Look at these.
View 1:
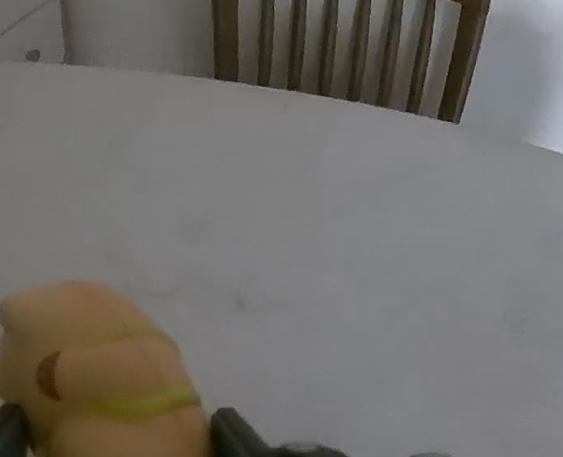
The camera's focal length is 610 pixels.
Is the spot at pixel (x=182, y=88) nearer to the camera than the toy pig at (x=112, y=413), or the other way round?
The toy pig at (x=112, y=413)

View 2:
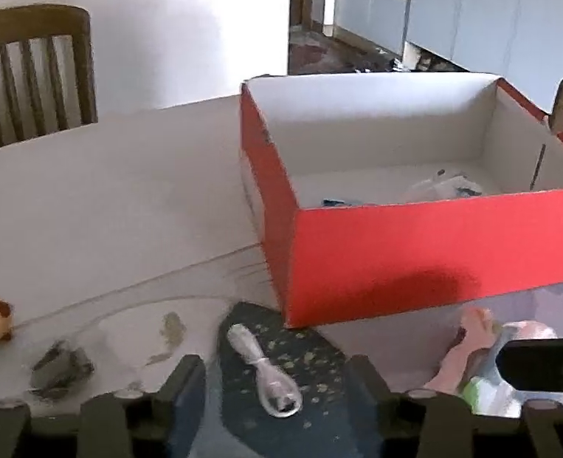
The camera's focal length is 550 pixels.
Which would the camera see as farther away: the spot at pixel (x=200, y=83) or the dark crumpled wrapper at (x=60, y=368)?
The spot at pixel (x=200, y=83)

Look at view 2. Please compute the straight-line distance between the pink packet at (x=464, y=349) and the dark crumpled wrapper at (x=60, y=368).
10.8 inches

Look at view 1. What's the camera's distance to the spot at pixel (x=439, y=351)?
10.1 inches

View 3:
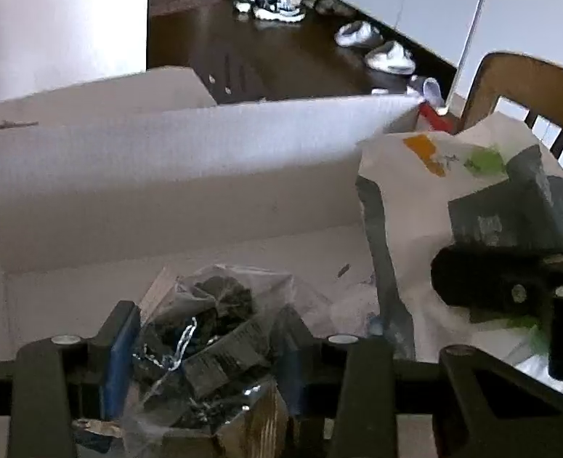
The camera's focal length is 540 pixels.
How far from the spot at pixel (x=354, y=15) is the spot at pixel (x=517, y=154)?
98.1 inches

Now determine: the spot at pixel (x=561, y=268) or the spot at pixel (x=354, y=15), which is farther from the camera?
The spot at pixel (x=354, y=15)

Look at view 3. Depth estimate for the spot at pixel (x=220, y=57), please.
83.4 inches

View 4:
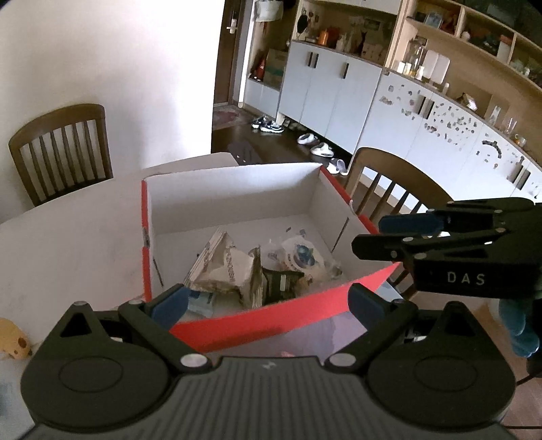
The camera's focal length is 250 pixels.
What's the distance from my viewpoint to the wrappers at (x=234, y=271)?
12.1 inches

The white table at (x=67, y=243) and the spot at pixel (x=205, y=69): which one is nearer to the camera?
The white table at (x=67, y=243)

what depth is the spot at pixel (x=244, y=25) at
87.7 inches

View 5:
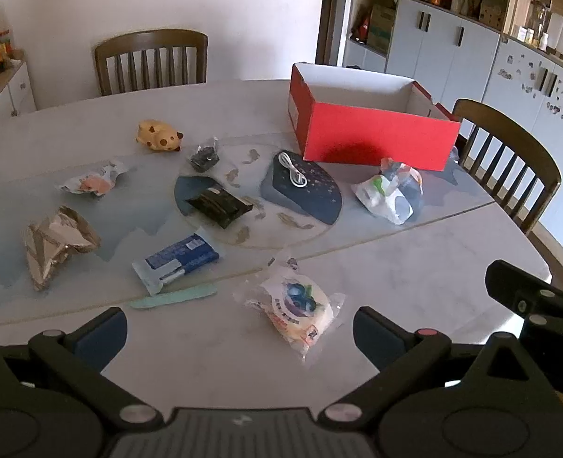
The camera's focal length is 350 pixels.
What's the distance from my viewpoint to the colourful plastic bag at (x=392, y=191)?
19.0 inches

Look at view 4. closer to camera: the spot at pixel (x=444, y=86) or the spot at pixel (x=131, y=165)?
The spot at pixel (x=131, y=165)

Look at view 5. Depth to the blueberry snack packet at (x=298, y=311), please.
12.7 inches

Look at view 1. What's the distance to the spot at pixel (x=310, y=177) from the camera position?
13.7 inches

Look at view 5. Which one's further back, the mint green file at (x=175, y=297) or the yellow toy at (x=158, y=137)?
The yellow toy

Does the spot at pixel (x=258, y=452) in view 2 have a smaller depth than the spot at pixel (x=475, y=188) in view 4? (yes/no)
Yes

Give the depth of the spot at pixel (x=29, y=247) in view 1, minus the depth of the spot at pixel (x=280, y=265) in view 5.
-3.3 inches

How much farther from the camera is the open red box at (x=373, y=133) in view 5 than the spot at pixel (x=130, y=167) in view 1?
8.6 inches

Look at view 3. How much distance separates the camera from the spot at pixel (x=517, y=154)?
6.0 inches

